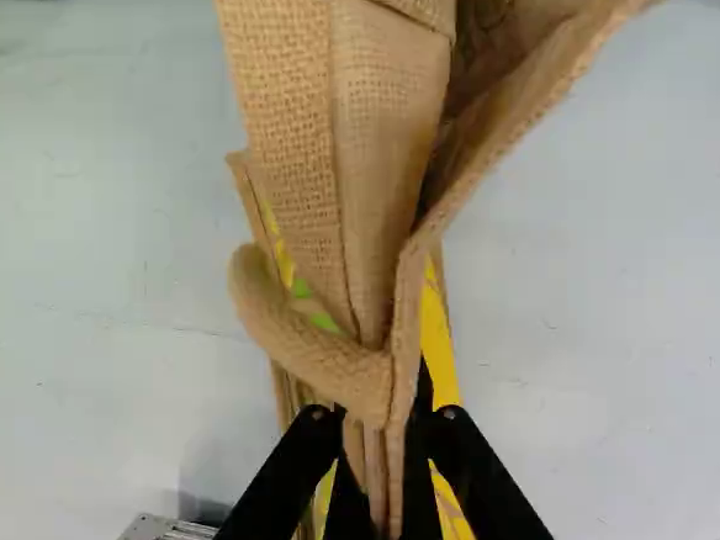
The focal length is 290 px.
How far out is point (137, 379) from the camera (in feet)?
1.638

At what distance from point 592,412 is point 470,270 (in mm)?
335

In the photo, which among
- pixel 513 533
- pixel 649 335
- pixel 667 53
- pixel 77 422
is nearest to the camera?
pixel 513 533

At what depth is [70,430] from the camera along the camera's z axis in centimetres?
51.9

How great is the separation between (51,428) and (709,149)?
1.155 m

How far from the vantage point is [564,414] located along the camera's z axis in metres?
0.461

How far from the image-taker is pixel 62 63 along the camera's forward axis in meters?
0.432

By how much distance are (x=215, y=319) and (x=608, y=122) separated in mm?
645

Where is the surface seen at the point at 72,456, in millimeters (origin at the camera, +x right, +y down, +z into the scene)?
(-520, 337, 526)

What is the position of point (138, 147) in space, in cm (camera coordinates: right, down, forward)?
(-30.9, -17.1, 44.4)

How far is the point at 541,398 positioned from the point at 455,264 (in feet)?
0.913

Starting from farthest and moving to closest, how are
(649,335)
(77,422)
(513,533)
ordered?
(77,422)
(649,335)
(513,533)

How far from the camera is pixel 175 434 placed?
20.07 inches

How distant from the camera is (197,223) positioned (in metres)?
0.456

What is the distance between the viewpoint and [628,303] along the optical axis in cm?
42.9

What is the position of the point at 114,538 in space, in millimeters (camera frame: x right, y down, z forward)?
(-477, 518, 543)

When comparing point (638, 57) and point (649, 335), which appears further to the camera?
point (649, 335)

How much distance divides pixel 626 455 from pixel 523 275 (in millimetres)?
395

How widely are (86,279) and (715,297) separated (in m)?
0.994

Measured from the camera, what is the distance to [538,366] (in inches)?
17.86

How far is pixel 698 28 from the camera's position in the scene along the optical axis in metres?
0.367

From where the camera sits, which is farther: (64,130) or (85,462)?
(85,462)

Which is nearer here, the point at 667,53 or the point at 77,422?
the point at 667,53
